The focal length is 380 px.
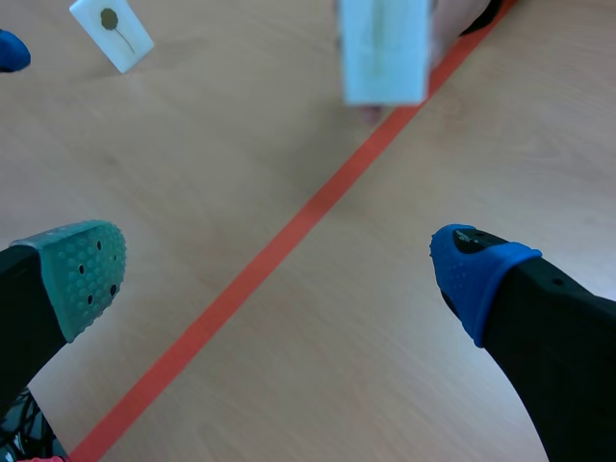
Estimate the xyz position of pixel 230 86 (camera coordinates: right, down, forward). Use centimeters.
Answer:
(-9.4, -16.1, 42.3)

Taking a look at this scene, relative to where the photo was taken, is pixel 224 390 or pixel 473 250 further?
pixel 224 390

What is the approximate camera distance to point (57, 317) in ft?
0.281

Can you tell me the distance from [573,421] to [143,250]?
1.110 ft

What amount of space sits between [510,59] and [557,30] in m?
0.061

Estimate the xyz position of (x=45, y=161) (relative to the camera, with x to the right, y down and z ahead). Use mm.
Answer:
(-305, -77, 421)

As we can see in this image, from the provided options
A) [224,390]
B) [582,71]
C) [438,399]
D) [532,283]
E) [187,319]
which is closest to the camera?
[532,283]

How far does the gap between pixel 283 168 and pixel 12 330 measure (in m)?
0.290

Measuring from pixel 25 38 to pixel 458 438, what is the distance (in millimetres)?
748

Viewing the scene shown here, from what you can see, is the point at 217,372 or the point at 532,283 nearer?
the point at 532,283

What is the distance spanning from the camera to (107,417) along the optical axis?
0.275 m

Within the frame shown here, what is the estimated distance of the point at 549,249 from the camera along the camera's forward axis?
273 millimetres

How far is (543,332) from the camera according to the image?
73 millimetres

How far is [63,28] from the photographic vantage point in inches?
21.93

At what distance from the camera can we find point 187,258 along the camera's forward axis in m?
0.327

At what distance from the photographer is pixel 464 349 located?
0.828ft

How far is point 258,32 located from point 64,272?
1.483 feet

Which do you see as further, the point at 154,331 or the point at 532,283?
the point at 154,331

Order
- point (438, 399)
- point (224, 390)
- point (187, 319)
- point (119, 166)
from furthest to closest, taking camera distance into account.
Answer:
point (119, 166) > point (187, 319) > point (224, 390) > point (438, 399)

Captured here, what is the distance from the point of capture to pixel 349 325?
274 millimetres

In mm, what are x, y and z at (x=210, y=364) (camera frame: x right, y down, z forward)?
(-77, 101, 279)

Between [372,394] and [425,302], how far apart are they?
7.4 cm

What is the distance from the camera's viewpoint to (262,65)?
1.408 feet
